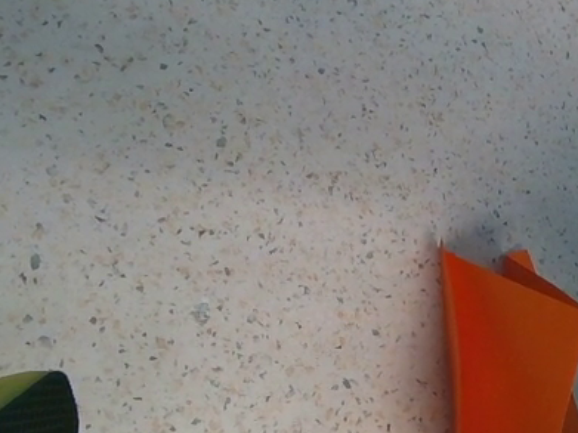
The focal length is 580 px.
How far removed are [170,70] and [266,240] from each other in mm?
82

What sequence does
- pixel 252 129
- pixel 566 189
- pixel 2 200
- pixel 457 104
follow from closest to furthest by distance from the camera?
1. pixel 2 200
2. pixel 252 129
3. pixel 457 104
4. pixel 566 189

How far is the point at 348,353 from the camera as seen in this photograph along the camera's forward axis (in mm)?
257

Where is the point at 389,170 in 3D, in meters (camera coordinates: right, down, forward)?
(0.049, -0.022, 0.279)

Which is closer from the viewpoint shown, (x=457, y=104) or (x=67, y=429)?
(x=67, y=429)

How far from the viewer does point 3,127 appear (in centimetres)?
21.3

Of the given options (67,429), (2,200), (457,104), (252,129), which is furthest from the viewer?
(457,104)

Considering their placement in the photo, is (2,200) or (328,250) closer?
(2,200)

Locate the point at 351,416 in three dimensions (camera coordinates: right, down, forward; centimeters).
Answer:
(2.7, 8.7, 25.3)

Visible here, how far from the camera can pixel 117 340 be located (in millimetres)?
219

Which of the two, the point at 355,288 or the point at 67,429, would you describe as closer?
the point at 67,429

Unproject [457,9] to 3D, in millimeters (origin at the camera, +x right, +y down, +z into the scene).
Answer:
(95, -116, 312)

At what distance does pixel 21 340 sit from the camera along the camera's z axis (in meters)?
0.21

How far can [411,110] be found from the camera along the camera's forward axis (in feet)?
0.95

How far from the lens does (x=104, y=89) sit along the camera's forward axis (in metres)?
0.23

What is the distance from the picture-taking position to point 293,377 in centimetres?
24.5

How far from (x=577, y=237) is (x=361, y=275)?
14.9 centimetres

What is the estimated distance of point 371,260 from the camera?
268 millimetres

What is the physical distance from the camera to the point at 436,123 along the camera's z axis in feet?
0.97

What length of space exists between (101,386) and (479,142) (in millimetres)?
219

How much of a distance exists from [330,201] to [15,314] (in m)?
0.13

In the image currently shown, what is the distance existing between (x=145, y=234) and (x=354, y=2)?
155mm

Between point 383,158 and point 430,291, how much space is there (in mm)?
69
